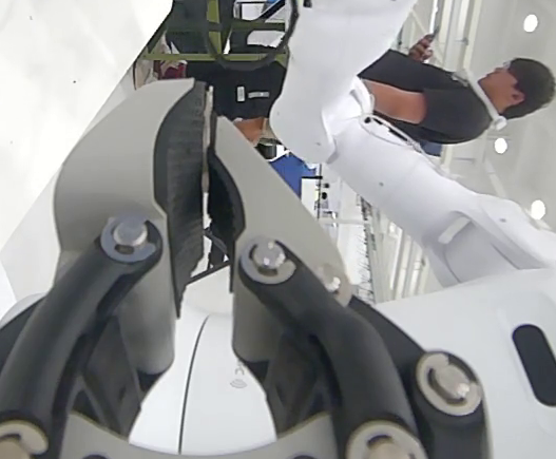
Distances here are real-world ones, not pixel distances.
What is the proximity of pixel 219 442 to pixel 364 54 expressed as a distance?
34.1 cm

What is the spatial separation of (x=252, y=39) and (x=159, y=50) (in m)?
0.49

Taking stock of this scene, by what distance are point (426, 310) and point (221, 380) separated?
0.19 m

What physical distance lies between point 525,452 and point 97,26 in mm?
513

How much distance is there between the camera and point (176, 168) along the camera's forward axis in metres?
0.11

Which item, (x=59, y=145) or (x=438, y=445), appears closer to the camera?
(x=438, y=445)

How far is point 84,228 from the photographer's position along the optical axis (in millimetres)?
96

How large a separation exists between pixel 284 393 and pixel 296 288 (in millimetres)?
19

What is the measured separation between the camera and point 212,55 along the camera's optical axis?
197.0 centimetres

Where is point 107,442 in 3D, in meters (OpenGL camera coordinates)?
(-0.022, -0.027, -0.067)

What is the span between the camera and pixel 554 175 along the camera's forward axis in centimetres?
530.9

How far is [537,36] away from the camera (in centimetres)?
502.7

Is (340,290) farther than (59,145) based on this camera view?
No

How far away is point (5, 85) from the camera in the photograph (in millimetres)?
346

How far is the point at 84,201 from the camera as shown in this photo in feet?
0.32

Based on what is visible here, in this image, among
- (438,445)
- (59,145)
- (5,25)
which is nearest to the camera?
(438,445)

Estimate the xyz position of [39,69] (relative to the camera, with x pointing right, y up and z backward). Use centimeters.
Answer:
(-20.1, 13.2, -39.1)

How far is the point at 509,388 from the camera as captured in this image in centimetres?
40.6

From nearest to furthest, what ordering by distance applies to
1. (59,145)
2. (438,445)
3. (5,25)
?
1. (438,445)
2. (5,25)
3. (59,145)

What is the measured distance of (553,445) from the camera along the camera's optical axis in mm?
370

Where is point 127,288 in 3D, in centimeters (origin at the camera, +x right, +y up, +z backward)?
(-2.5, -1.0, -8.4)

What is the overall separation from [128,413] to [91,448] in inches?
1.17
